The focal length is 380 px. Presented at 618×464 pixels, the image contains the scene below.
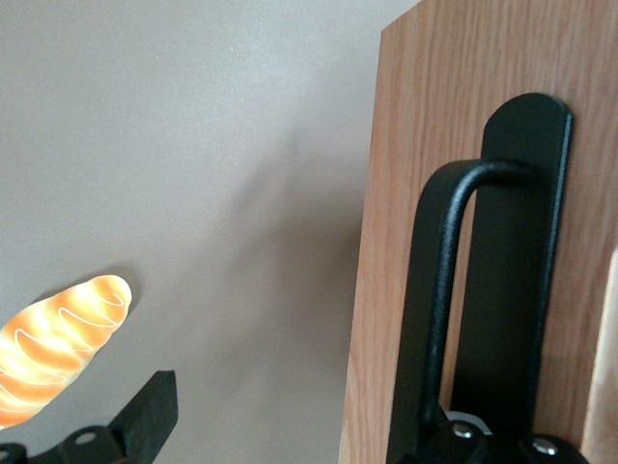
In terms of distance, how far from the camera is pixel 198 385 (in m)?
0.353

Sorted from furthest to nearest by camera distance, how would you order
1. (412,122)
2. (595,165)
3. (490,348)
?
(412,122), (490,348), (595,165)

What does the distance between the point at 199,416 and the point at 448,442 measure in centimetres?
31.8

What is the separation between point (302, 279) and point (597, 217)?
0.298 metres

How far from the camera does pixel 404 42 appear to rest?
18.0 centimetres

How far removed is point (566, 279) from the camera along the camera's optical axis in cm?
10.2

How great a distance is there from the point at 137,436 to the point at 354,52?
14.48 inches

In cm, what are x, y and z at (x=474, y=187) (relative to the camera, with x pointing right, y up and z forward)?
(4.6, 1.4, 10.4)

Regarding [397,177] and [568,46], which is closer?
[568,46]

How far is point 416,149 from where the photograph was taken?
16.4cm

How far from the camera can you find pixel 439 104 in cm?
15.3

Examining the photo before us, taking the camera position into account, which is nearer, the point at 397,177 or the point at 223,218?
the point at 397,177

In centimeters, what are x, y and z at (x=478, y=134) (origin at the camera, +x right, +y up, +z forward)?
(5.9, 3.7, 13.3)

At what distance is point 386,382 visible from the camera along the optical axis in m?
0.169

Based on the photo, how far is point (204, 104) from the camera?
327mm

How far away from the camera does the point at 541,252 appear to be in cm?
10.6

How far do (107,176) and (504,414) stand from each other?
31.6 centimetres

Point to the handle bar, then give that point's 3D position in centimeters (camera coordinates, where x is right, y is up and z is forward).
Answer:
(435,291), at (3.4, -1.5, 10.3)
